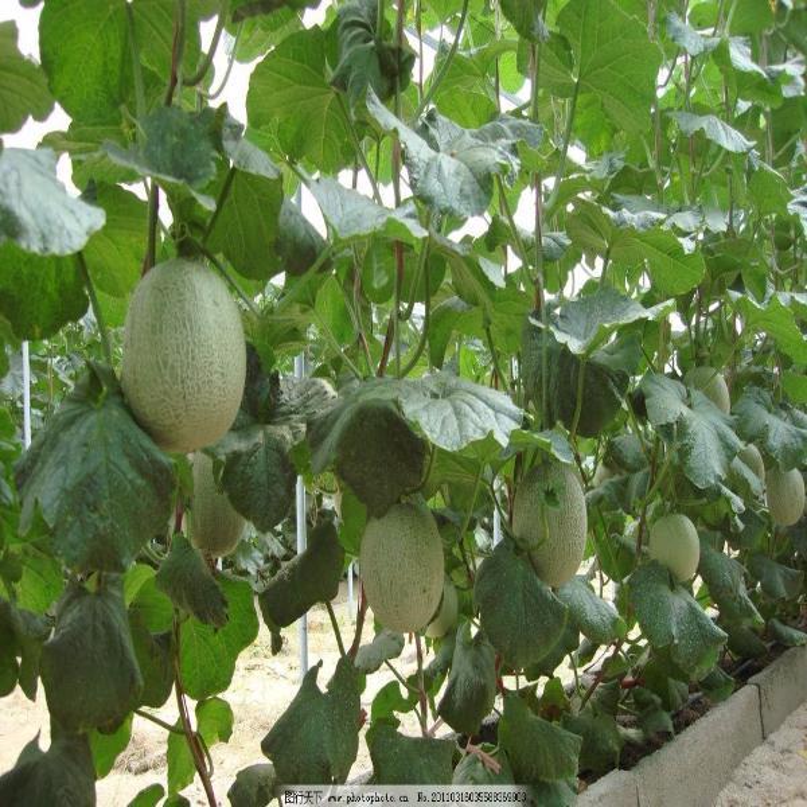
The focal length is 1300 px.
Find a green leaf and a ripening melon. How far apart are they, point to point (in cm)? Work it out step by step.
Green leaf: at (97, 479), depth ≈ 127.0 cm
Ripening melon: at (183, 355), depth ≈ 132.3 cm
Difference in the image plane ≈ 14.3 cm
Depth difference = 132.3 - 127.0 = 5.3 cm
Total distance = √(difference in the image plane² + depth difference²) = √(14.3² + 5.3²) = 15.3 cm
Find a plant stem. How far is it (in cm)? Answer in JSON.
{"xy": [96, 307], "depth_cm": 137.9}
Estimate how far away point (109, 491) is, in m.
1.273
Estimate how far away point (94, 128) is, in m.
1.540
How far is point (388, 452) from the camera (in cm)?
156.3
